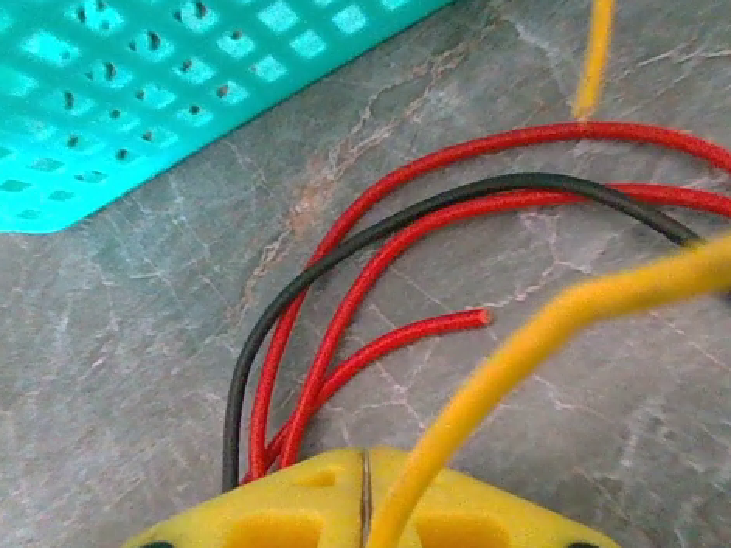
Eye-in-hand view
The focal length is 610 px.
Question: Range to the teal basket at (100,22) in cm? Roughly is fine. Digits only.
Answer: 10

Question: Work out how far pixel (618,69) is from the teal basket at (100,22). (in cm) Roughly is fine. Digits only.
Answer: 10

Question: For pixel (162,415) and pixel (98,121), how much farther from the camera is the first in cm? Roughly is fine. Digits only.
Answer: 2

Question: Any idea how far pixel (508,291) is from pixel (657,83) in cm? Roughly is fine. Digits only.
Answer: 5

